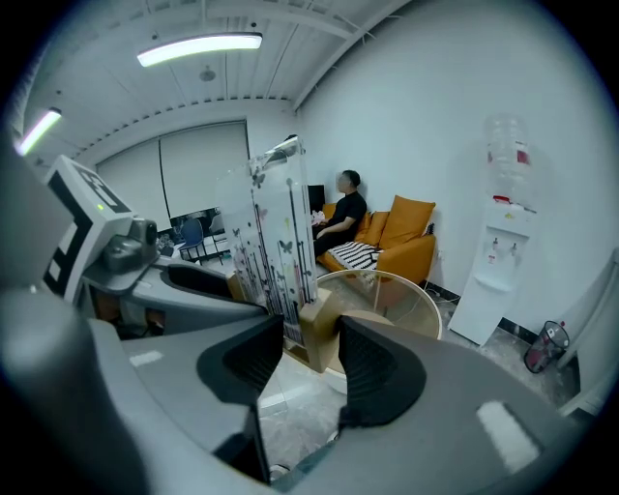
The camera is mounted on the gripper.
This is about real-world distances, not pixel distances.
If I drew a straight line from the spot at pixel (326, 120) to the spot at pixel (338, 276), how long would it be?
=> ~2181 mm
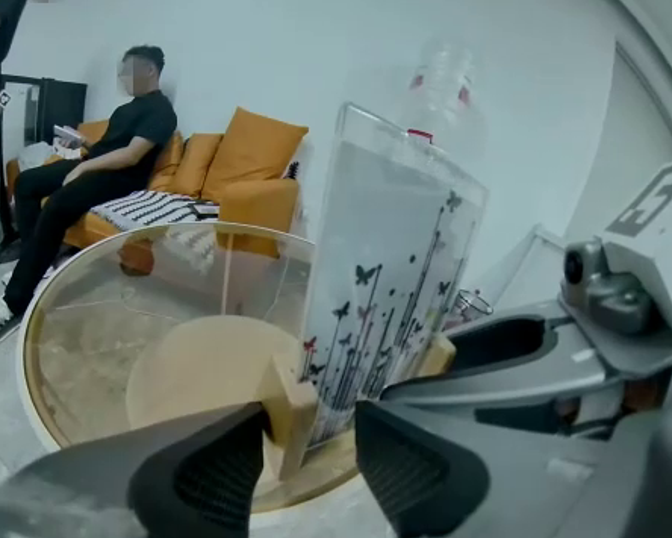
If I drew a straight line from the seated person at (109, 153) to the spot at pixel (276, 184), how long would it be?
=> ~781 mm
